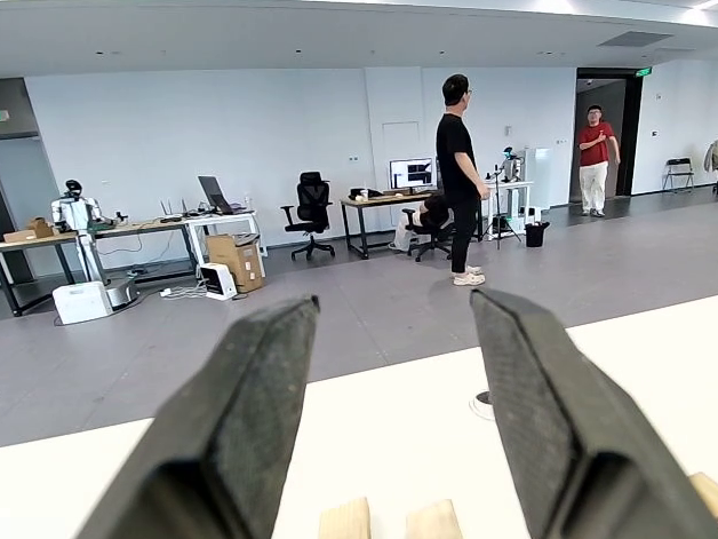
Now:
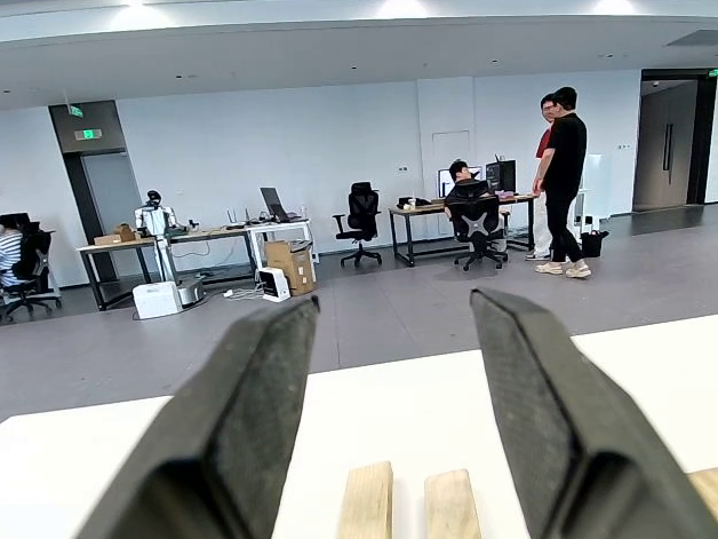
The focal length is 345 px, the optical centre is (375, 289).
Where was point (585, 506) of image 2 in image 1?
on the gripper
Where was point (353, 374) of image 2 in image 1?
[315, 388]
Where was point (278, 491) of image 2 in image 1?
on the gripper
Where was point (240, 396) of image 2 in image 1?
on the gripper
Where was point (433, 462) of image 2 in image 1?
[413, 491]
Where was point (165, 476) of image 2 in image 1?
on the gripper
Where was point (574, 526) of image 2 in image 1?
on the gripper
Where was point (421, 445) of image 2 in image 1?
[397, 470]
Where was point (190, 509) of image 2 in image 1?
on the gripper
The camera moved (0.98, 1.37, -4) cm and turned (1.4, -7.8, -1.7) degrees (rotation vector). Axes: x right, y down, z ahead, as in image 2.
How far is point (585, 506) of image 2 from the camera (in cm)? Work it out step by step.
In image 1: it moves with the camera, so can't triangulate
Estimated depth ≈ 5.6 cm
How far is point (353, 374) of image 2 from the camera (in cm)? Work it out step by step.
In image 1: (315, 388)
Lens distortion: small
Corrected for the turn = (315, 388) rotated by (-1.4, 7.8, 1.7) degrees = (359, 395)
Shift in y = 395 - 374 = 21 px
Pixels from centre = 395 - 289 = 106 px
Depth = (focal length × move down - pixels from centre × move ahead) / shift = (345 × 1.37 - 106 × (-4)) / 21 = (472.65 - (-424)) / 21 = 896.65 / 21 = 42.7 cm
